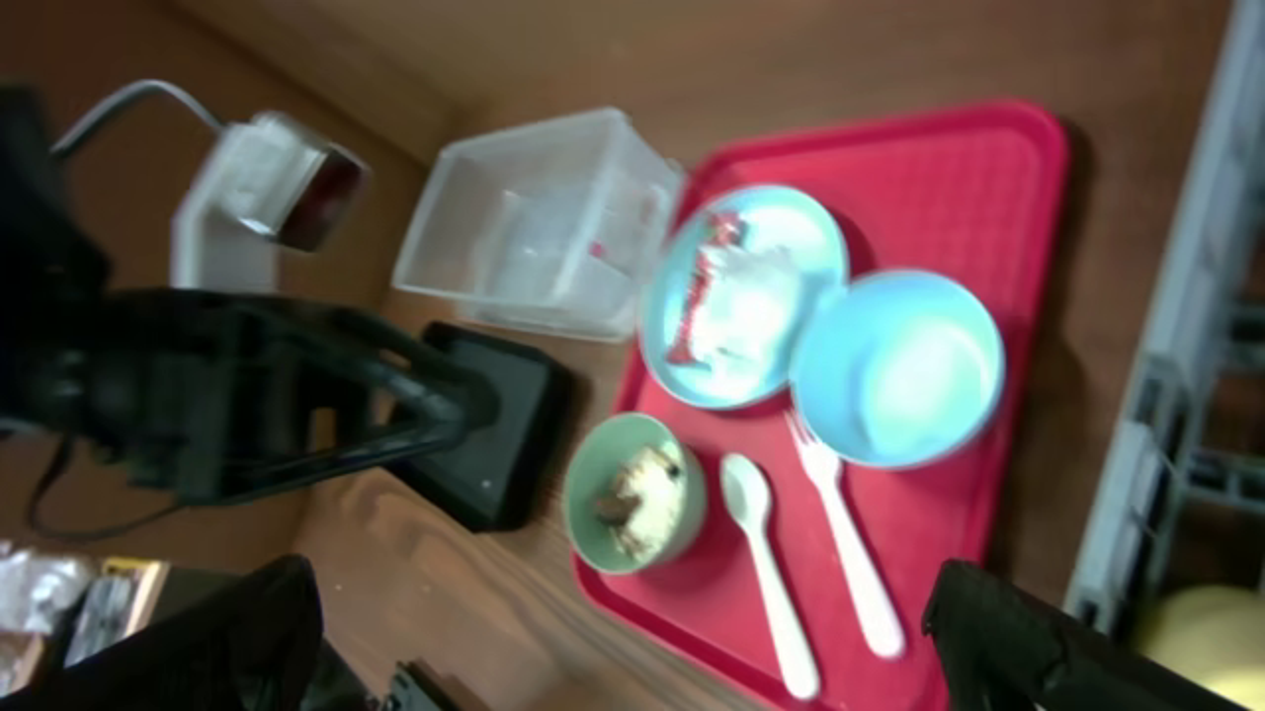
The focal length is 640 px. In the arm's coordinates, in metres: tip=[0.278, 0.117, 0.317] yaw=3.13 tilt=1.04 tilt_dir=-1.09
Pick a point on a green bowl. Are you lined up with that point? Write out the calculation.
Green bowl: at (629, 431)
Spot straight below the gripper: (1034, 633)
Gap right in the image ≈ -0.250 m
Gap up in the image ≈ 0.154 m
Image right, in the arm's axes = (cos(yaw), sin(yaw)) = (cos(3.13), sin(3.13)) = (-1.000, 0.012)
Image up, in the arm's axes = (-sin(yaw), cos(yaw)) = (-0.012, -1.000)
Move = gap right * image right + gap up * image up = -0.250 * (-1.000, 0.012) + 0.154 * (-0.012, -1.000) = (0.248, -0.157) m
Target = tip + move = (0.278, 0.117) + (0.248, -0.157) = (0.526, -0.040) m
Length of the move = sqrt(0.248^2 + (-0.157)^2) = 0.294 m
Lined up (within 0.02 m)? 0.294 >= 0.02, so no
